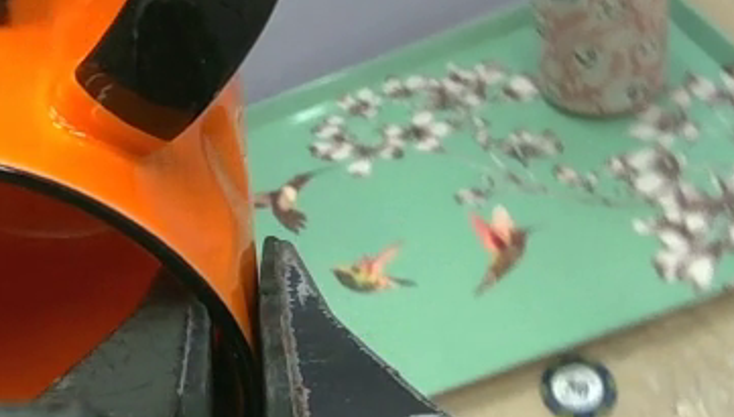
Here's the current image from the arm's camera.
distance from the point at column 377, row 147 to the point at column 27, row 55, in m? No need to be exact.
Around 0.57 meters.
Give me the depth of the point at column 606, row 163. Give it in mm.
Around 612 millimeters.
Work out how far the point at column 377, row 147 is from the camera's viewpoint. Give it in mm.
Around 675 millimeters.
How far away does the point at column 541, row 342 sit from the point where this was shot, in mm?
Around 532 millimeters.
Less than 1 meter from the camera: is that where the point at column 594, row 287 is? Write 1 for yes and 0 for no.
1
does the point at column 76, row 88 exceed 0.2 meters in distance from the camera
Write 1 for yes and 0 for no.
0
